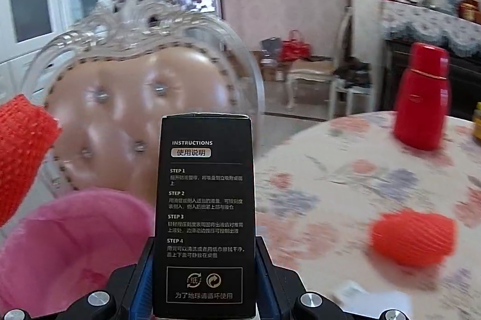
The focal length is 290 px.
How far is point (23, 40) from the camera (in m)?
1.083
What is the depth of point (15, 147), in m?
0.178
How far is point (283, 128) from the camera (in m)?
2.522
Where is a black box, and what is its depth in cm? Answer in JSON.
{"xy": [206, 222], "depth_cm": 10.5}
